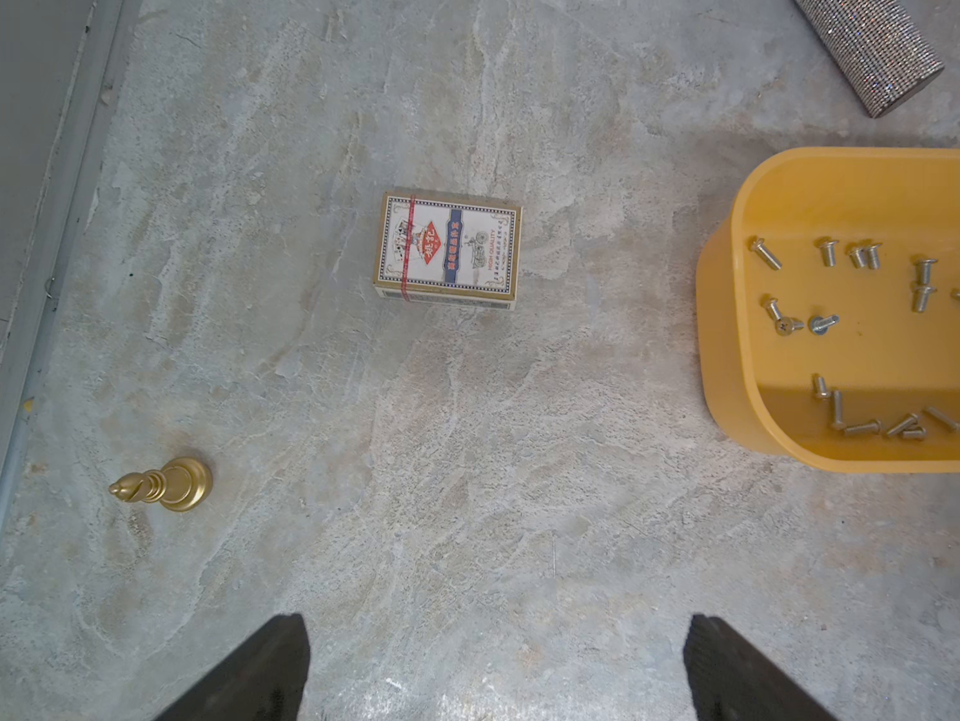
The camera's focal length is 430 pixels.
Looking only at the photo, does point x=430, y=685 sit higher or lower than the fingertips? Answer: lower
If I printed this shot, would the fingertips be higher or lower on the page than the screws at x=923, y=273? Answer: lower
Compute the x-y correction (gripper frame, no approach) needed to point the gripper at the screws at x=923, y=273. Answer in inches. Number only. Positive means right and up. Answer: (11.1, 0.8)
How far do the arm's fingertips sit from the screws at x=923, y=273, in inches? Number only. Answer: 14.3
